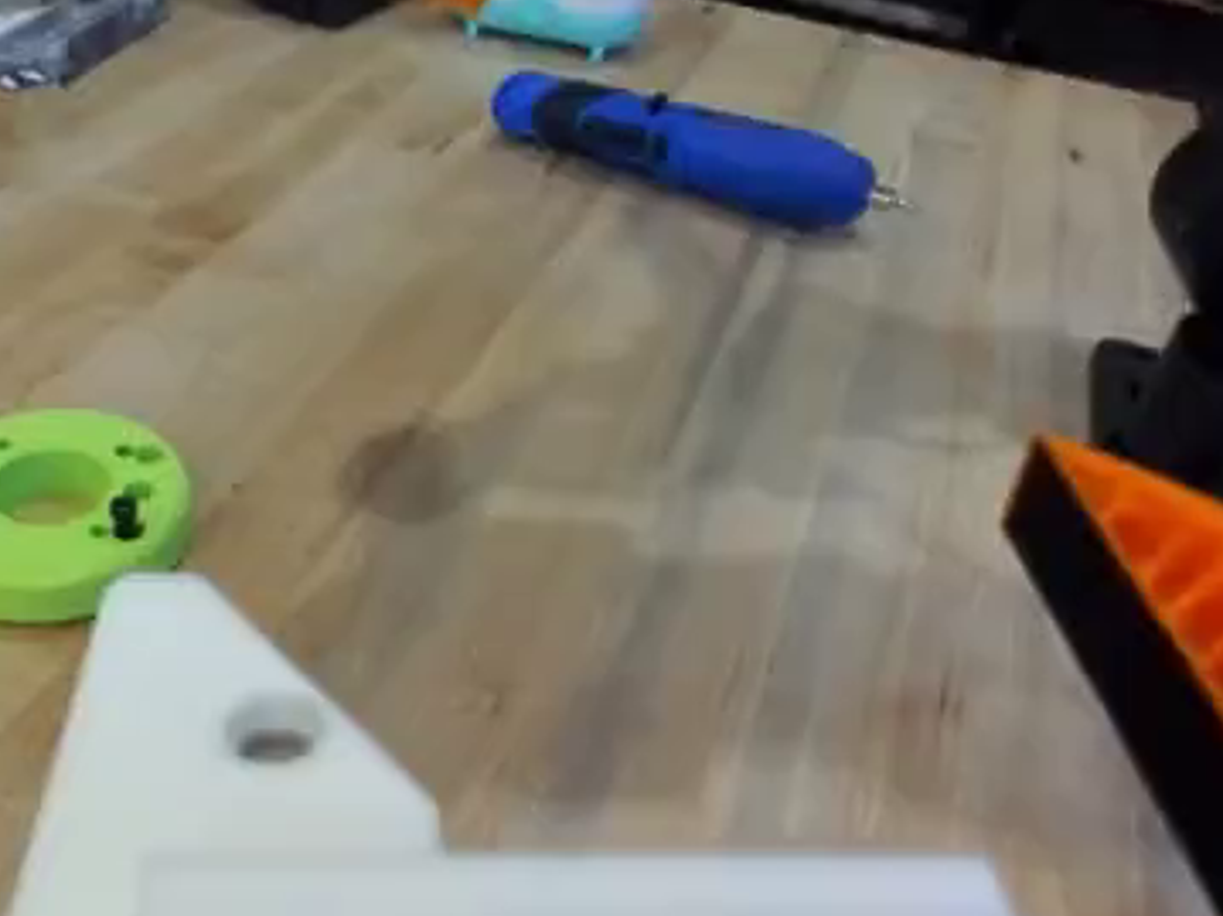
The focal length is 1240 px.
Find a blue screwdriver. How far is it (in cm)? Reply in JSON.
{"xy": [686, 151], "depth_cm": 63.7}
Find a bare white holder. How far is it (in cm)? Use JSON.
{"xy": [212, 774], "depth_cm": 12.9}
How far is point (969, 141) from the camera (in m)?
0.753
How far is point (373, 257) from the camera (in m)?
0.576
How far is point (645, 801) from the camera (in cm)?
34.6
